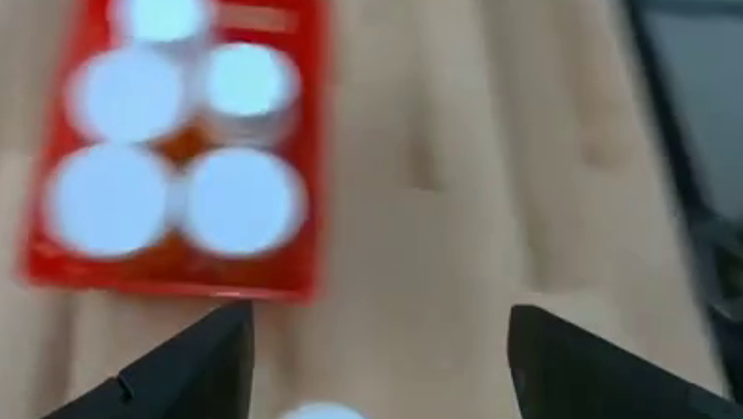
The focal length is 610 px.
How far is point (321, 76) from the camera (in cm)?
27.1
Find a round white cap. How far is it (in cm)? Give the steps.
Location: (127, 85)
Endpoints: (68, 102), (184, 89)
Size in the image = √((184 − 68)² + (102 − 89)²) = 117 px
Actual size ≈ 4.7 cm
Depth = focal length × actual size / size in the image = 610 × 4.7 / 117 = 24.5 cm
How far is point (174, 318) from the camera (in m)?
0.281
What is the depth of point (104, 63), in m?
0.247
